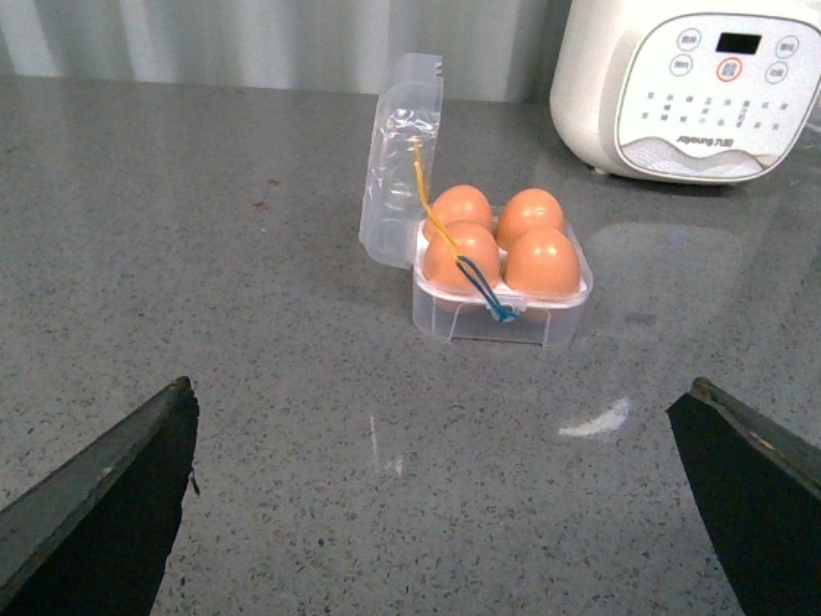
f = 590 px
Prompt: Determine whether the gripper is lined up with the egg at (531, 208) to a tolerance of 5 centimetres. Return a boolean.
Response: false

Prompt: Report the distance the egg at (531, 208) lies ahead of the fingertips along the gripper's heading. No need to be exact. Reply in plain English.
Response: Along the gripper's pointing direction, the egg at (531, 208) lies ahead of the fingertips by 25 centimetres.

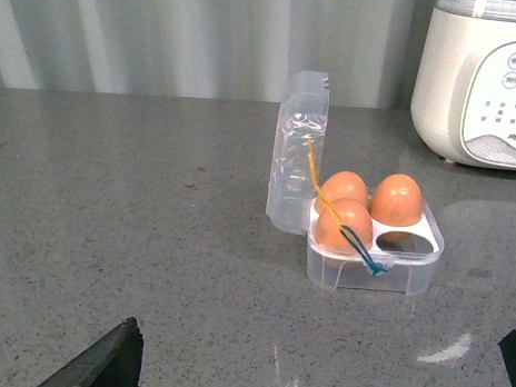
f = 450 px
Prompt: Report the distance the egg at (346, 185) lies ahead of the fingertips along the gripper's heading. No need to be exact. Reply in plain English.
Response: Along the gripper's pointing direction, the egg at (346, 185) lies ahead of the fingertips by 25 centimetres.

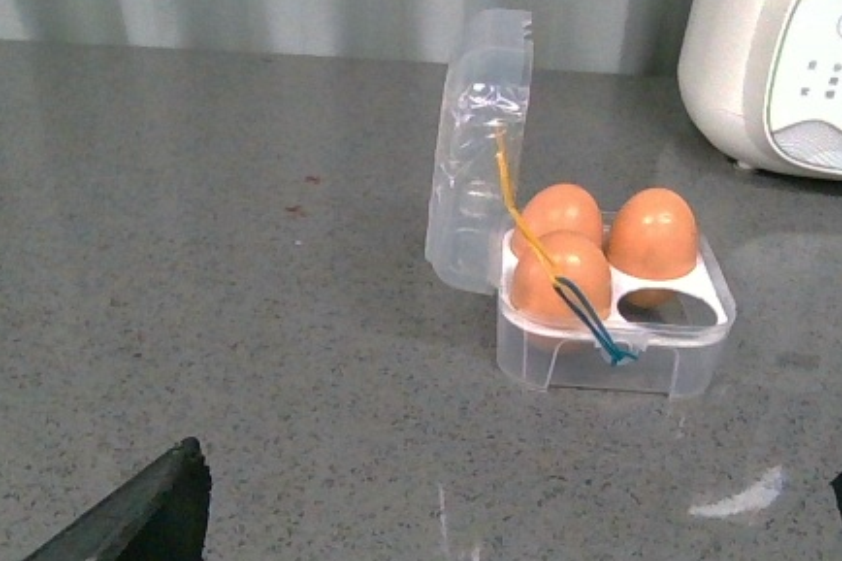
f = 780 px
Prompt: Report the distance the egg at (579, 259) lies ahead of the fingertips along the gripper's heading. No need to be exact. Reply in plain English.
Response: Along the gripper's pointing direction, the egg at (579, 259) lies ahead of the fingertips by 21 centimetres.

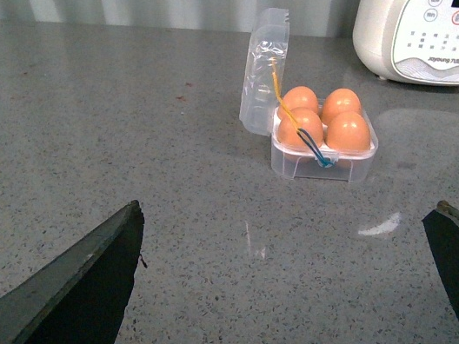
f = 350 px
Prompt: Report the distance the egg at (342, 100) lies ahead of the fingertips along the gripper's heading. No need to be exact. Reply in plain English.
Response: Along the gripper's pointing direction, the egg at (342, 100) lies ahead of the fingertips by 25 centimetres.

